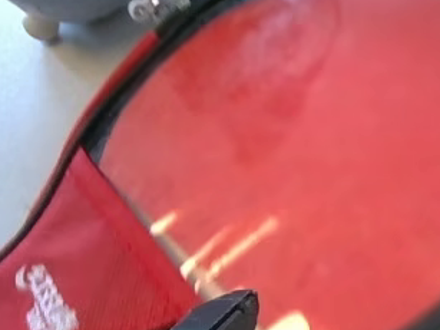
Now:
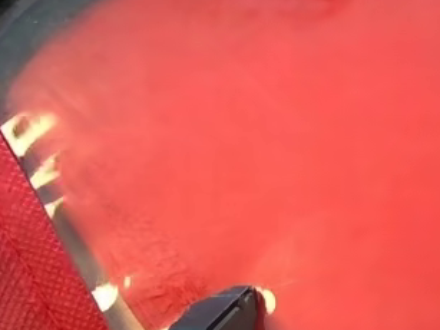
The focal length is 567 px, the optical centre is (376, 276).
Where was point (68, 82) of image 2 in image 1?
[136, 151]
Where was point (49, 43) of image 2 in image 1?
[121, 128]
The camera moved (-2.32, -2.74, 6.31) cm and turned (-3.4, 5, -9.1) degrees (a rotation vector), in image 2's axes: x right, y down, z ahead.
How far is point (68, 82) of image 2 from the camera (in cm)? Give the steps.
Match in image 1: (136, 151)
Lens distortion: too large to triangulate
Depth ~ 13.8 cm
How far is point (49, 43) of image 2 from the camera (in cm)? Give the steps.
Match in image 1: (121, 128)
Lens distortion: too large to triangulate
Depth ~ 14.0 cm
